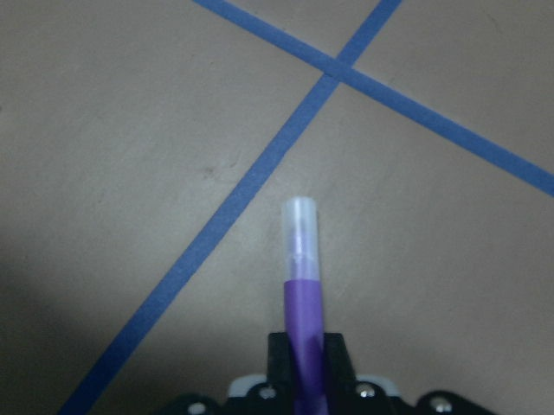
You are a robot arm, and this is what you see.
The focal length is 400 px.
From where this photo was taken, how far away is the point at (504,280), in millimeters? 167 mm.
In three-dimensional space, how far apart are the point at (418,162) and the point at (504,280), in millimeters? 63 mm.
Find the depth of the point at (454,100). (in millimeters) 196 mm.
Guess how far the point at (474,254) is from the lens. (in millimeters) 171 mm.
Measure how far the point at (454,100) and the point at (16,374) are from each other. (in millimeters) 233 mm.
